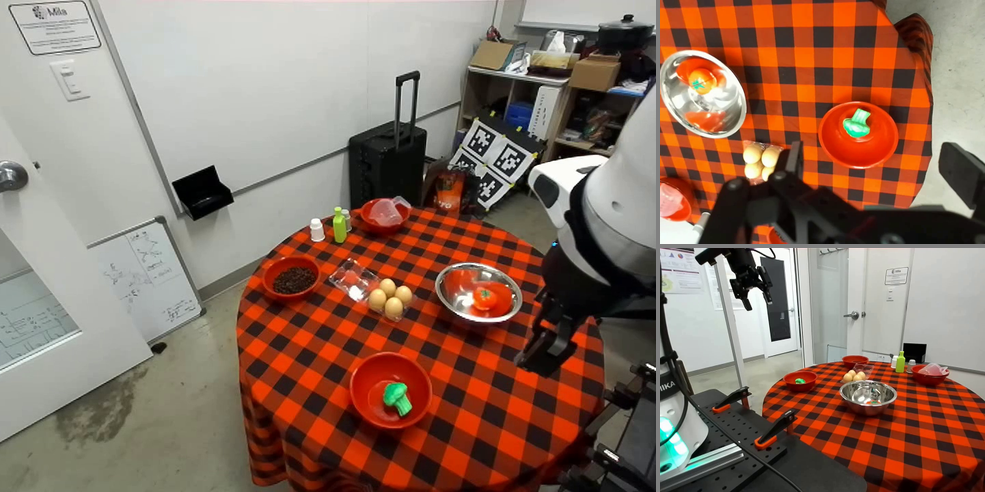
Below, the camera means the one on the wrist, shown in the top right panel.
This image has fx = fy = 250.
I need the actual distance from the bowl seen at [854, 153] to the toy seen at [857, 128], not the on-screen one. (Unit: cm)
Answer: ~8.3 centimeters
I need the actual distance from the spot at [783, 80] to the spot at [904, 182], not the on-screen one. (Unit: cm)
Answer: ~38.0 centimeters
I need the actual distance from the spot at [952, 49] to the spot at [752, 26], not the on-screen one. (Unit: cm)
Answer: ~98.7 centimeters
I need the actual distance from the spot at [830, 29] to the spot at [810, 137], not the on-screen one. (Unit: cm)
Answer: ~25.5 centimeters
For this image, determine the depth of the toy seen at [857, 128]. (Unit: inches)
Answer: ~20.2 inches
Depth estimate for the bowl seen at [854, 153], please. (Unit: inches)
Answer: ~22.4 inches
